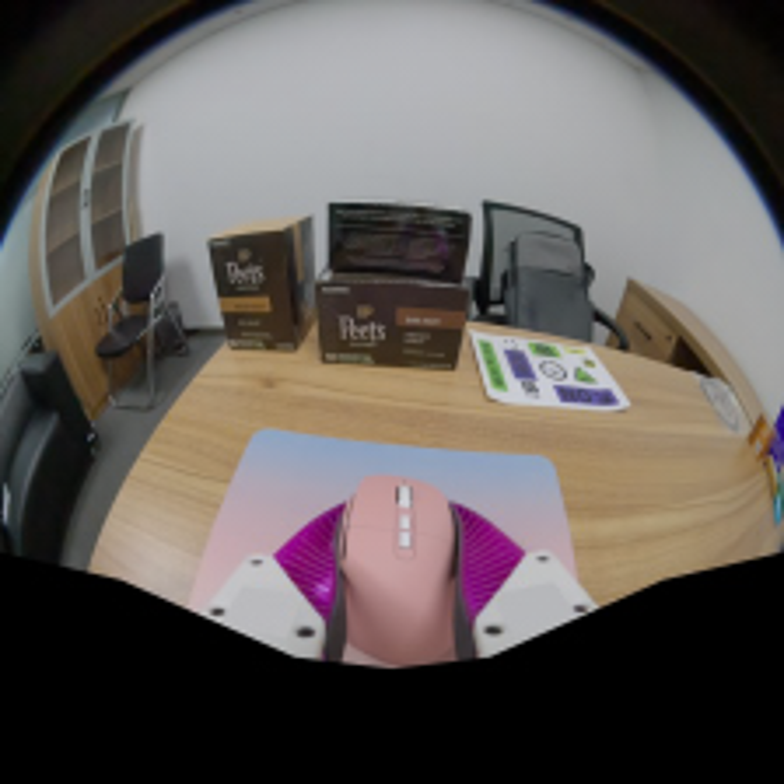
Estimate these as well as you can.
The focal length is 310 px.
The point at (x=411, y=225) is 153 mm above the table.
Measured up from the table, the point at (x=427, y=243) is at 136 mm.
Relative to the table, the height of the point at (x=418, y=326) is 54 mm.
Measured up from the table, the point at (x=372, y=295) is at 85 mm.
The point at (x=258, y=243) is 137 mm above the table.
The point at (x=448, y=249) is 132 mm above the table.
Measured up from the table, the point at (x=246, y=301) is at 70 mm.
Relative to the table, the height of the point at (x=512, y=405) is 0 mm.
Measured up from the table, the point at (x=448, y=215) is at 165 mm.
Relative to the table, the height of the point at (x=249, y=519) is 0 mm.
